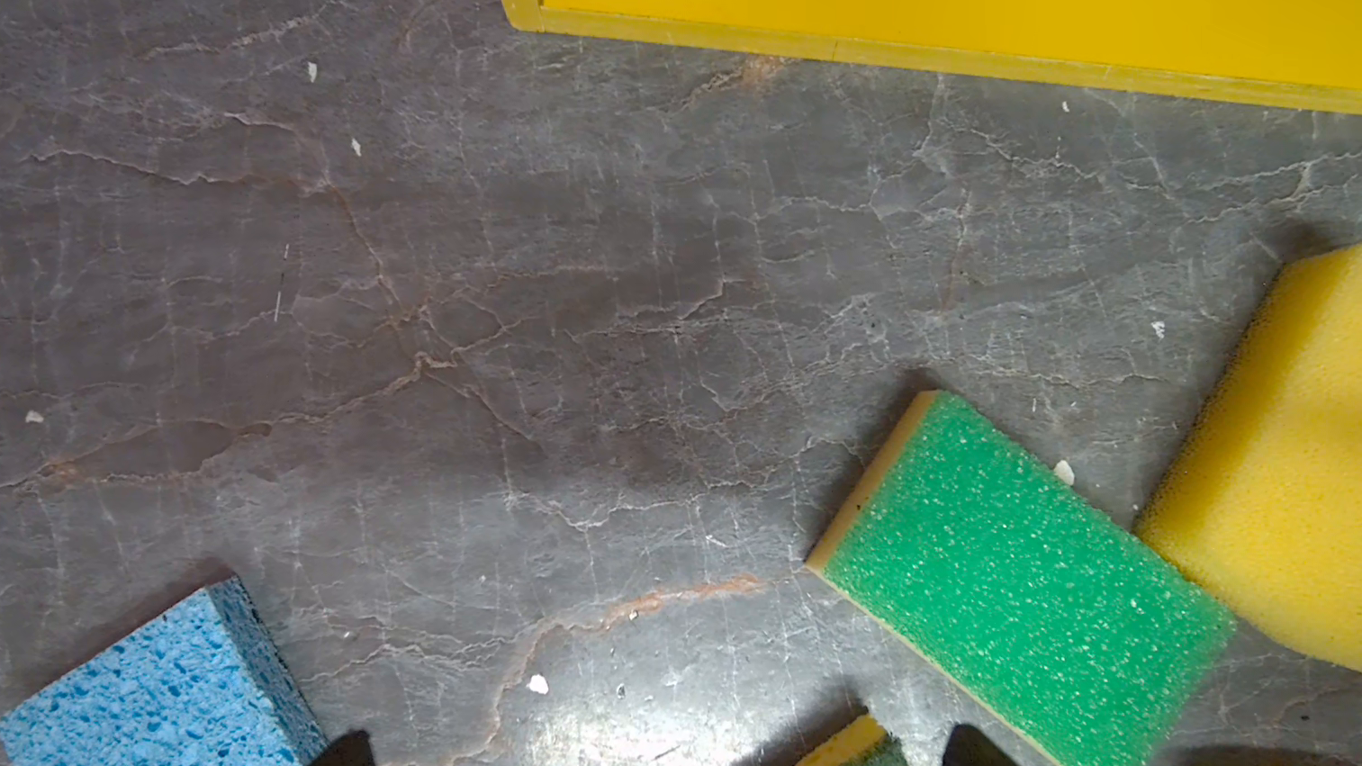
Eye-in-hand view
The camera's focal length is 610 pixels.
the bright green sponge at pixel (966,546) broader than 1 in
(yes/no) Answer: yes
